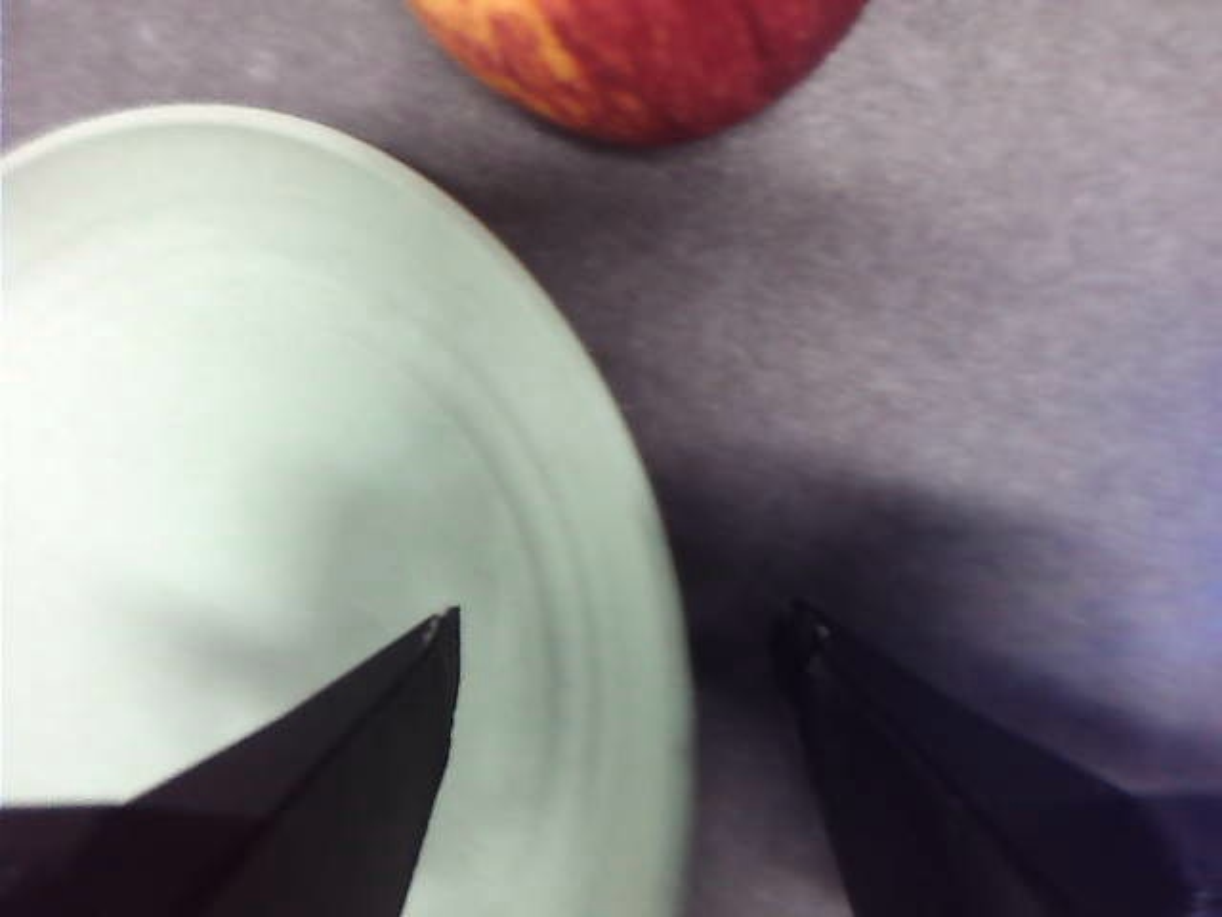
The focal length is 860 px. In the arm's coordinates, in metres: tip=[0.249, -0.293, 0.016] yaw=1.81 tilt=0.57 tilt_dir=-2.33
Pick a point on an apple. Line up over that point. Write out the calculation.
Apple: pixel (625, 71)
Where the gripper would land: (633, 633)
Error right in the image ~ 0.012 m
Error up in the image ~ 0.073 m
Image right, in the arm's axes = (cos(yaw), sin(yaw)) = (cos(1.81), sin(1.81)) = (-0.237, 0.972)
Image up, in the arm's axes = (-sin(yaw), cos(yaw)) = (-0.972, -0.237)
Move = error right * image right + error up * image up = 0.012 * (-0.237, 0.972) + 0.073 * (-0.972, -0.237) = (-0.074, -0.006) m
New position = tip + move = (0.249, -0.293) + (-0.074, -0.006) = (0.175, -0.299) m
Distance to move = sqrt((-0.074)**2 + (-0.006)**2) = 0.074 m
Lined up before the move (within 0.02 m)? 0.074 >= 0.02, so no
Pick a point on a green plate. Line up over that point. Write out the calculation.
Green plate: pixel (308, 421)
Where the gripper would land: (633, 633)
Error right in the image ~ -0.066 m
Error up in the image ~ 0.039 m
Image right, in the arm's axes = (cos(yaw), sin(yaw)) = (cos(1.81), sin(1.81)) = (-0.237, 0.972)
Image up, in the arm's axes = (-sin(yaw), cos(yaw)) = (-0.972, -0.237)
Move = error right * image right + error up * image up = -0.066 * (-0.237, 0.972) + 0.039 * (-0.972, -0.237) = (-0.022, -0.073) m
New position = tip + move = (0.249, -0.293) + (-0.022, -0.073) = (0.227, -0.366) m
Distance to move = sqrt((-0.022)**2 + (-0.073)**2) = 0.076 m
Lined up before the move (within 0.02 m)? 0.076 >= 0.02, so no
